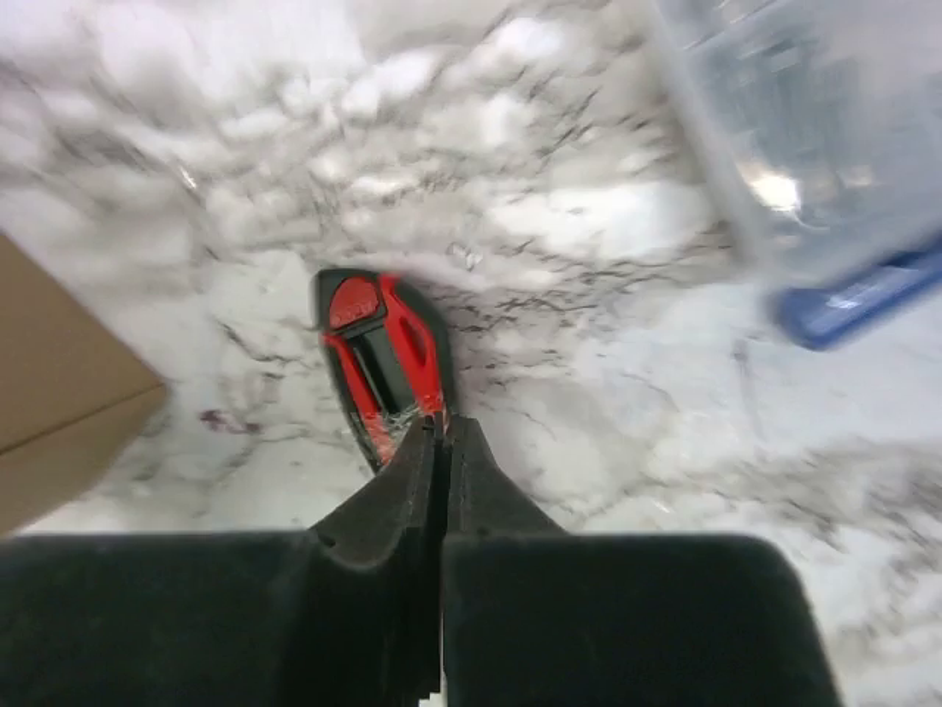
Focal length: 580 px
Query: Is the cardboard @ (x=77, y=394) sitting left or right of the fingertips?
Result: left
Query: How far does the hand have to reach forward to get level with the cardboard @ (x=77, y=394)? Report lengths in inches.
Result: 1.1
